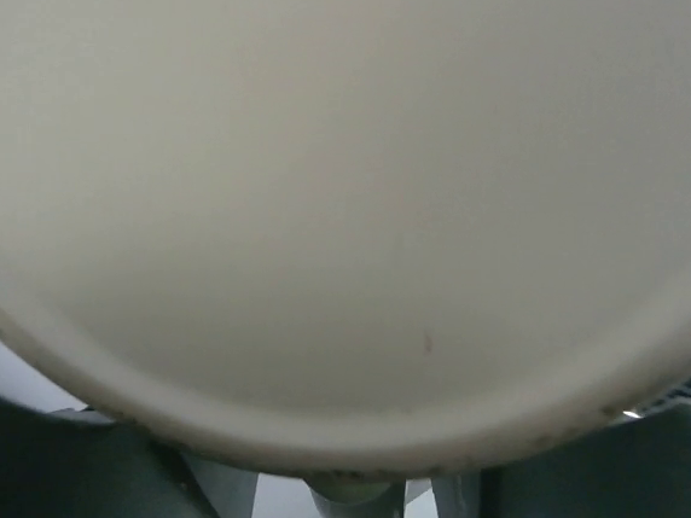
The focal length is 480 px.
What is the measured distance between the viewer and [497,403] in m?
0.045

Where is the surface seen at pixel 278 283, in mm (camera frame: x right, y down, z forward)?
(-7, 2, 49)

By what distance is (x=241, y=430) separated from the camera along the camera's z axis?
0.152ft

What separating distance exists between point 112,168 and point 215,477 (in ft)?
0.167

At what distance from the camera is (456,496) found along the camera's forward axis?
0.259 ft

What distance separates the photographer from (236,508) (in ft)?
0.283

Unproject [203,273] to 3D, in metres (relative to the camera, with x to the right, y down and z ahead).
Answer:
(-0.015, 0.001, 0.048)

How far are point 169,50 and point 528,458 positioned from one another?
0.185 feet

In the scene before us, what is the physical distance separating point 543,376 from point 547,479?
0.015m

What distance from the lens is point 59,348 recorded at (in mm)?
46

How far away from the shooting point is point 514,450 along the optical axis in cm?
4.6

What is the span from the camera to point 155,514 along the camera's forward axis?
59mm

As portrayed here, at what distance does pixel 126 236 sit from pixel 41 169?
0.038 ft

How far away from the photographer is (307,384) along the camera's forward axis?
4.7cm

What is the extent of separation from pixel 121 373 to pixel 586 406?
0.044 m

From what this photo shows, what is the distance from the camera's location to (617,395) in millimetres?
43

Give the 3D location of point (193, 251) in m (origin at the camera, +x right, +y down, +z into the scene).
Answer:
(-0.016, -0.001, 0.049)
